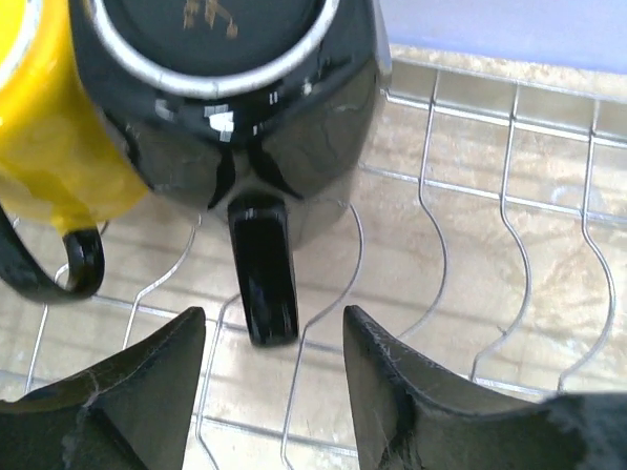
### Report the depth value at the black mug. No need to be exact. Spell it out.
Seven centimetres.

